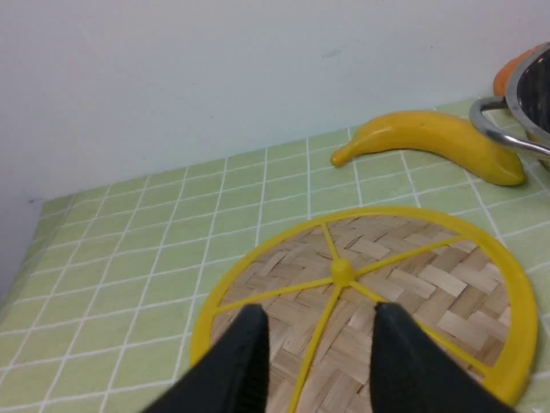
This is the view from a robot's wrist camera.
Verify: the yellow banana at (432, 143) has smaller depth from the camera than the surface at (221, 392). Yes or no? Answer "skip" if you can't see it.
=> no
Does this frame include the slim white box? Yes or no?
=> no
